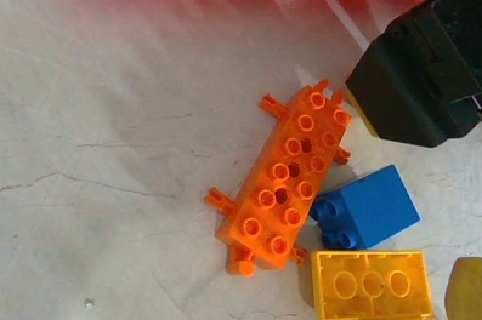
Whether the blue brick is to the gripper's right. Yep.
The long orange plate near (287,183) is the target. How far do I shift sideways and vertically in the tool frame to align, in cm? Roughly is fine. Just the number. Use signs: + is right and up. [4, -7]
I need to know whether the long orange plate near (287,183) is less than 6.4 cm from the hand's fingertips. Nope.
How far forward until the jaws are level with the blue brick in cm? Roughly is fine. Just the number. 12
